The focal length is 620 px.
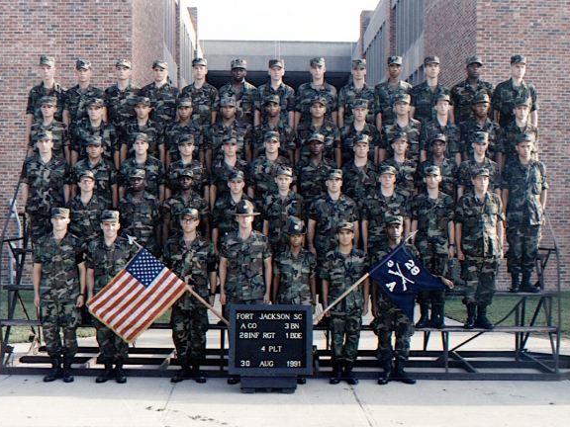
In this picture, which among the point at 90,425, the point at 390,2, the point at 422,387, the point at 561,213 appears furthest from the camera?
the point at 390,2

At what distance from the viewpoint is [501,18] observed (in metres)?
14.8

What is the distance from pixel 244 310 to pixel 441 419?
8.23ft

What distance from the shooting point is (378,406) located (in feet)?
22.2

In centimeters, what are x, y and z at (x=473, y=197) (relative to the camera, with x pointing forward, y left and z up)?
(798, -244, 21)

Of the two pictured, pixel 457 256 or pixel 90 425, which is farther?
pixel 457 256

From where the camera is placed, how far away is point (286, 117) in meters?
9.00

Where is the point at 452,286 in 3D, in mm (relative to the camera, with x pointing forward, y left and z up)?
(7710, -2094, -908)

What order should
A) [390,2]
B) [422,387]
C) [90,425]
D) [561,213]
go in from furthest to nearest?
[390,2] > [561,213] > [422,387] > [90,425]

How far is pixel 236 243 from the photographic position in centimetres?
756

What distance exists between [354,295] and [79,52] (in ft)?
33.1

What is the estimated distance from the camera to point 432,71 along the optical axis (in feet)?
29.8

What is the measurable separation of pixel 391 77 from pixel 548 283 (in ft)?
28.0

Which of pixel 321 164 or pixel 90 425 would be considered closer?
pixel 90 425

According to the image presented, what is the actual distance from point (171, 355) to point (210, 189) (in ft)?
8.56

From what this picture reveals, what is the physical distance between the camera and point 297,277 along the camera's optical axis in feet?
24.8

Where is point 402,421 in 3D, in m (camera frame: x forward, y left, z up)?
(6.28, -1.19, -2.12)

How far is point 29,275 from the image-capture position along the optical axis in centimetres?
1496

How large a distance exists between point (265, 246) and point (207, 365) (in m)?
2.10

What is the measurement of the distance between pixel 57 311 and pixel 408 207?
182 inches

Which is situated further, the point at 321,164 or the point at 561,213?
the point at 561,213

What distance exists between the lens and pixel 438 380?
7.97 m

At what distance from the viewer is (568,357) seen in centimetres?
866
